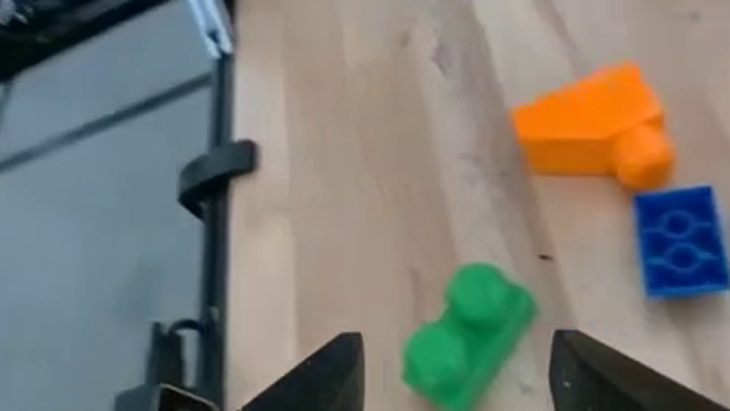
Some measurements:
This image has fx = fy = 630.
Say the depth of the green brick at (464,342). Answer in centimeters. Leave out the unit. 25.5
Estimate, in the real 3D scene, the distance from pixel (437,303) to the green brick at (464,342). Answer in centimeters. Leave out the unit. 5.0
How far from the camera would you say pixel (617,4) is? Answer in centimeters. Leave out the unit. 36.4
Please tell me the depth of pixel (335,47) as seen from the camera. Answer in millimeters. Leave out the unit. 451
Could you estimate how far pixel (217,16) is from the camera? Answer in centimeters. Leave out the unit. 50.2
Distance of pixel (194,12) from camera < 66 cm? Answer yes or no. Yes
